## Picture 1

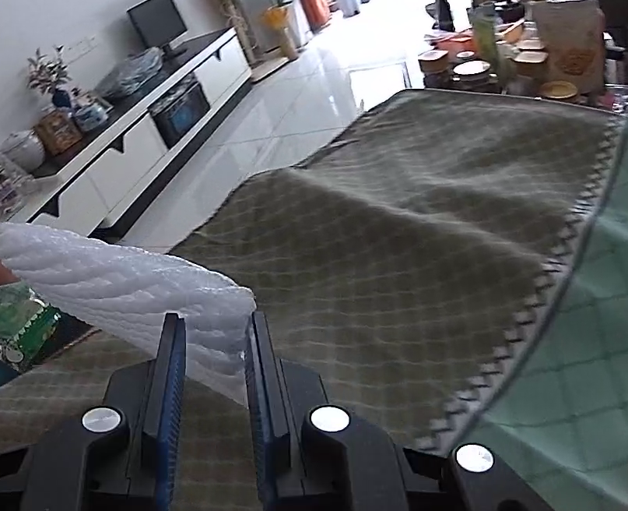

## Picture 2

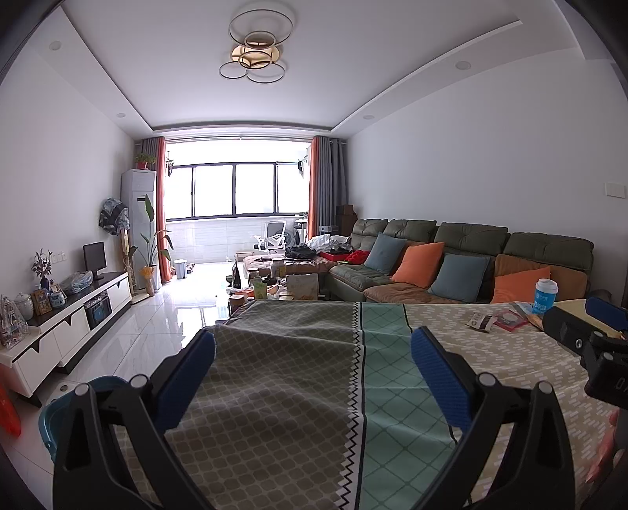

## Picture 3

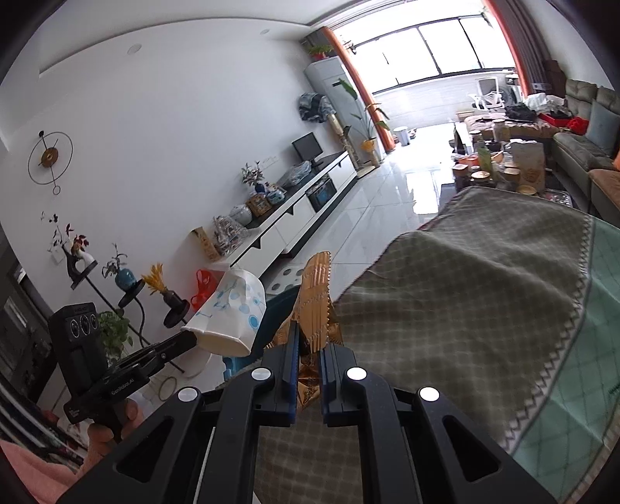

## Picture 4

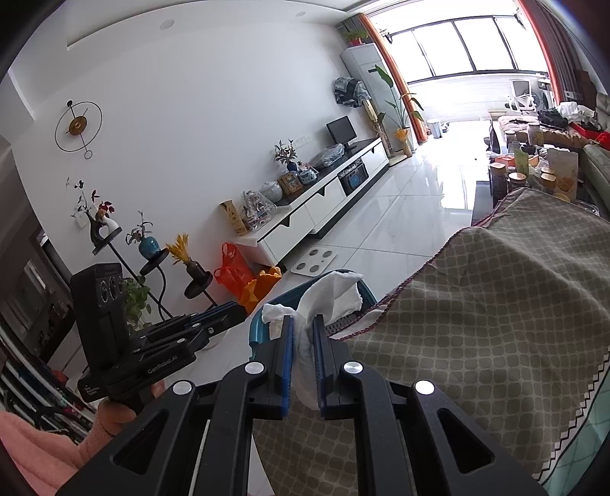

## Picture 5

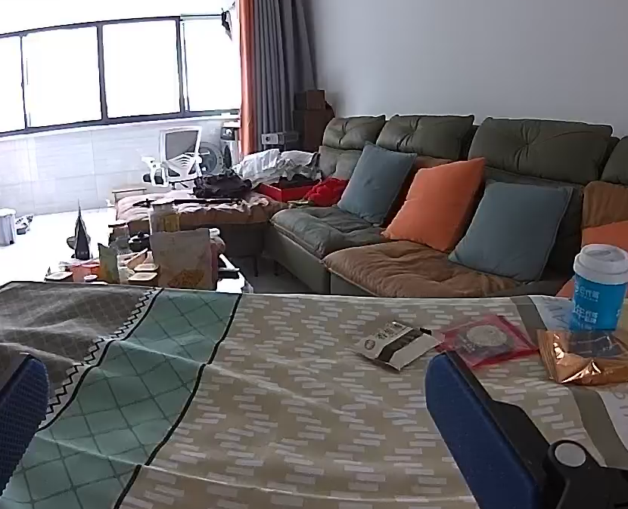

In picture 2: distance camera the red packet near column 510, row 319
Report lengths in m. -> 0.34 meters.
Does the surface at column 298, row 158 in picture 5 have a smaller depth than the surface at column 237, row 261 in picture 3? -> Nope.
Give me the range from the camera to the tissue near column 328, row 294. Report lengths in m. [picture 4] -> 0.13 meters.
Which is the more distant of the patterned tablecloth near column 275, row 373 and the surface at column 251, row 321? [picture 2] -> The surface at column 251, row 321.
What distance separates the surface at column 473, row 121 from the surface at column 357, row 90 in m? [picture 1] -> 2.16 meters.
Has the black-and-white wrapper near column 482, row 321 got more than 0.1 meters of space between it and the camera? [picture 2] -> Yep.
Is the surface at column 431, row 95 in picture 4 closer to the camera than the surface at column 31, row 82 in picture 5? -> Yep.
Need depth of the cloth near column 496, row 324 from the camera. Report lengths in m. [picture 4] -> 0.14 meters.
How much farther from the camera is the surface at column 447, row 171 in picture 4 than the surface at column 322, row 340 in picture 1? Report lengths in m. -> 1.66 meters.
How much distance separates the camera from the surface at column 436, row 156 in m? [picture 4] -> 2.28 meters.
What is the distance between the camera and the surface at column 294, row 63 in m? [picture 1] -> 3.02 meters.
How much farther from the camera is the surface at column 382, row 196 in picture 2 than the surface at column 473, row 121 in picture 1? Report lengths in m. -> 2.65 meters.
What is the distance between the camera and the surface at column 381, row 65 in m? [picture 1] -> 2.54 meters.
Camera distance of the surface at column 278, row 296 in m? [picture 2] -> 1.21 meters.
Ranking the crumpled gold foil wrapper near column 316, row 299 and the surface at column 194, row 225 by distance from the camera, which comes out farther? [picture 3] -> The surface at column 194, row 225.
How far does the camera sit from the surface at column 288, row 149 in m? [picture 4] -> 1.91 meters.
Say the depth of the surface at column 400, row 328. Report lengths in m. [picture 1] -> 0.23 meters.
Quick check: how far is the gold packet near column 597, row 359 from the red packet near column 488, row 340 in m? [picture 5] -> 0.10 meters.
